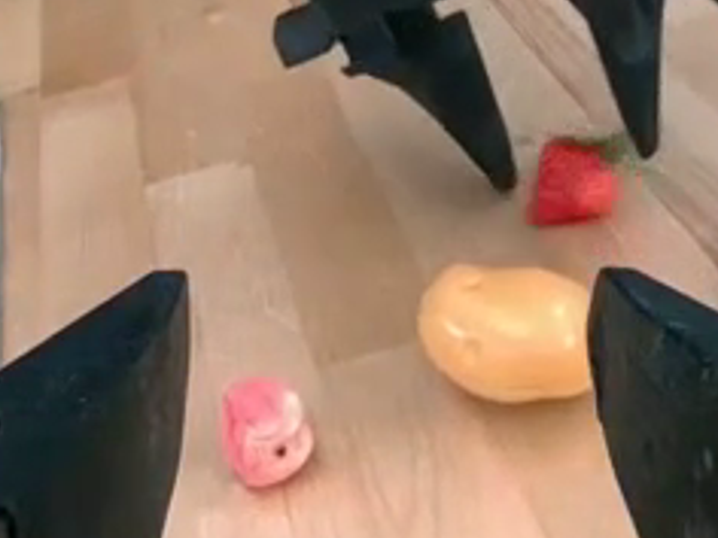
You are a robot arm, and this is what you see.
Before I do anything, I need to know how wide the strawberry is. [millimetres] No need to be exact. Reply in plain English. The strawberry: about 30 mm.
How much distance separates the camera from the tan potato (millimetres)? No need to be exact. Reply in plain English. 286 mm, roughly.
